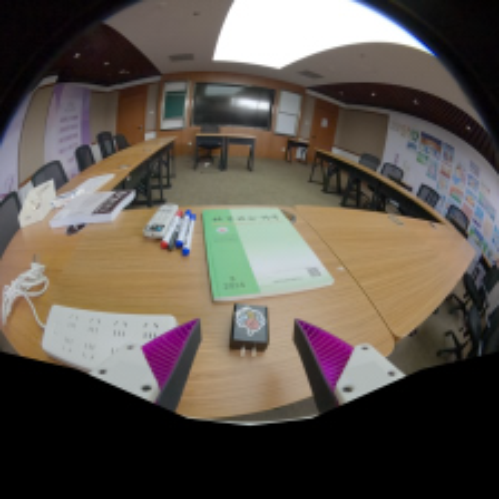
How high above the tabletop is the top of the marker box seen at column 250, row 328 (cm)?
Its top is 3.3cm up.
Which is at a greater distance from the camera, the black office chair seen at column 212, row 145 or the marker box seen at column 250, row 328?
The black office chair is the farther one.
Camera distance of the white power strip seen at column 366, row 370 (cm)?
About 6.8cm.
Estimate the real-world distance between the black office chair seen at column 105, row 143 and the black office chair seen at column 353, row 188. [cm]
I get 420.9cm.
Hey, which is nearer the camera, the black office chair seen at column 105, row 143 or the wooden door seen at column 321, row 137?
the black office chair
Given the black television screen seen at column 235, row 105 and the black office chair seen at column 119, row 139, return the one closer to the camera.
It's the black office chair.
